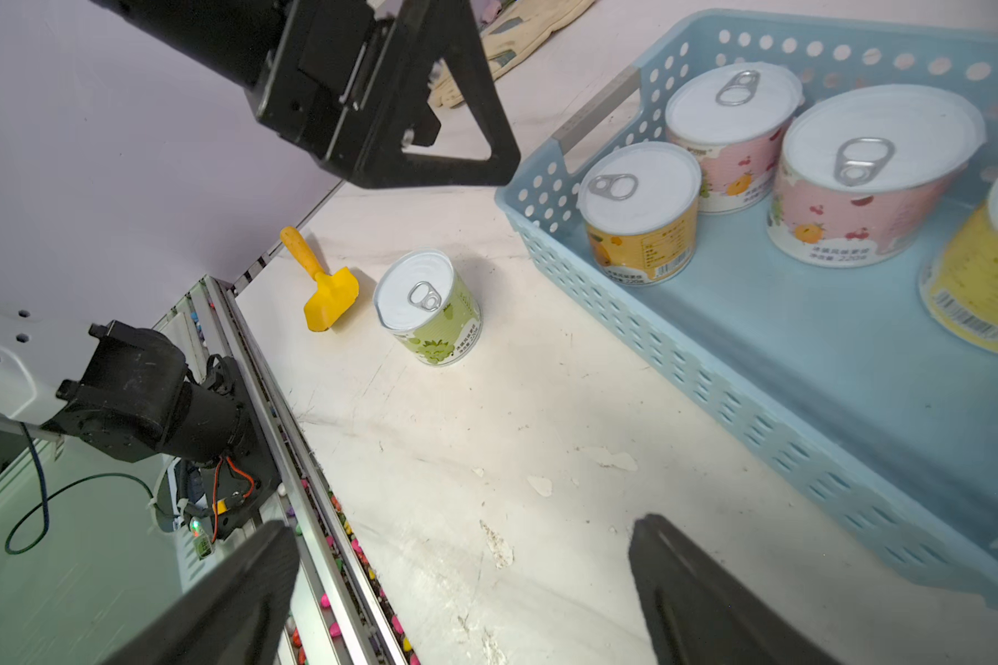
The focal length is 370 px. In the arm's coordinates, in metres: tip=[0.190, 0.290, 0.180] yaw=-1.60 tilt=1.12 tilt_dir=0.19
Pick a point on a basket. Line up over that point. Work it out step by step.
Basket: at (855, 395)
Going straight down, the gripper lands at: (577, 578)
Error right in the picture ≈ 0.163 m
Error up in the picture ≈ 0.075 m
Picture right, in the arm's axes = (cos(yaw), sin(yaw)) = (cos(-1.60), sin(-1.60)) = (-0.029, -1.000)
Picture up, in the arm's axes = (-sin(yaw), cos(yaw)) = (1.000, -0.029)
Move = error right * picture right + error up * picture up = 0.163 * (-0.029, -1.000) + 0.075 * (1.000, -0.029) = (0.070, -0.165) m
Target = tip + move = (0.190, 0.290) + (0.070, -0.165) = (0.260, 0.125) m
Length of the move = sqrt(0.070^2 + (-0.165)^2) = 0.179 m
Lined up before the move (within 0.02 m)? 0.179 >= 0.02, so no
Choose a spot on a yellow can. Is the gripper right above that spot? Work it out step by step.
Yellow can: at (637, 199)
Going straight down, the gripper lands at: (577, 578)
Error right in the picture ≈ 0.085 m
Error up in the picture ≈ 0.196 m
Picture right, in the arm's axes = (cos(yaw), sin(yaw)) = (cos(-1.60), sin(-1.60)) = (-0.029, -1.000)
Picture up, in the arm's axes = (-sin(yaw), cos(yaw)) = (1.000, -0.029)
Move = error right * picture right + error up * picture up = 0.085 * (-0.029, -1.000) + 0.196 * (1.000, -0.029) = (0.194, -0.091) m
Target = tip + move = (0.190, 0.290) + (0.194, -0.091) = (0.384, 0.199) m
Length of the move = sqrt(0.194^2 + (-0.091)^2) = 0.214 m
Lined up (within 0.02 m)? 0.214 >= 0.02, so no
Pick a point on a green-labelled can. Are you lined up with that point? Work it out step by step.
Green-labelled can: at (423, 298)
Going straight down, the gripper lands at: (577, 578)
Error right in the picture ≈ -0.077 m
Error up in the picture ≈ 0.171 m
Picture right, in the arm's axes = (cos(yaw), sin(yaw)) = (cos(-1.60), sin(-1.60)) = (-0.029, -1.000)
Picture up, in the arm's axes = (-sin(yaw), cos(yaw)) = (1.000, -0.029)
Move = error right * picture right + error up * picture up = -0.077 * (-0.029, -1.000) + 0.171 * (1.000, -0.029) = (0.173, 0.072) m
Target = tip + move = (0.190, 0.290) + (0.173, 0.072) = (0.363, 0.362) m
Length of the move = sqrt(0.173^2 + 0.072^2) = 0.187 m
Lined up (within 0.02 m)? 0.187 >= 0.02, so no
